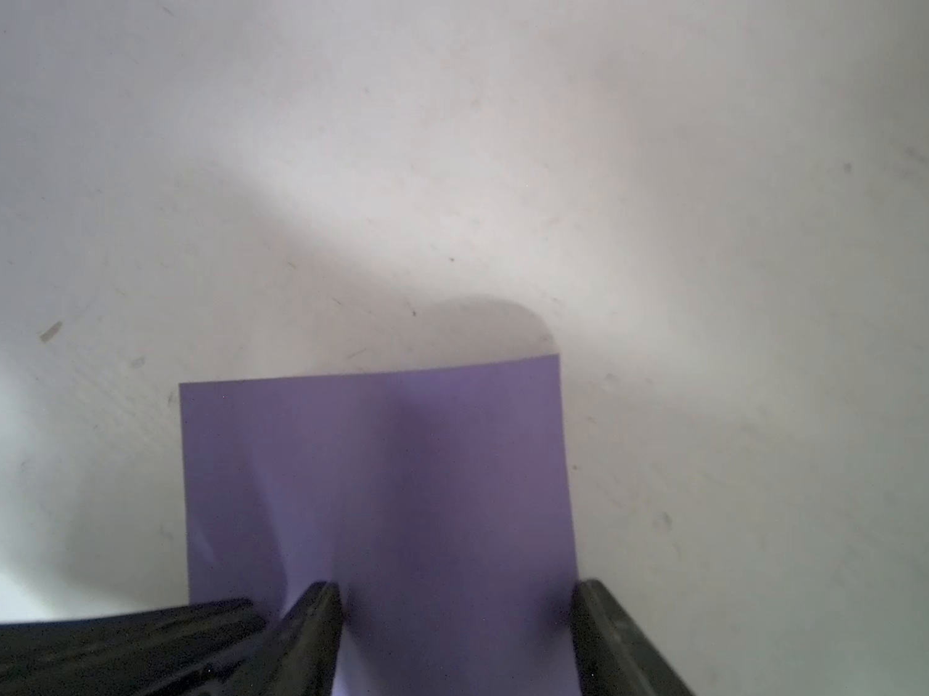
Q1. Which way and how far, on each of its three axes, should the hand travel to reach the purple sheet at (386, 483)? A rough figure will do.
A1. left 1 in, up 1 in, forward 0 in

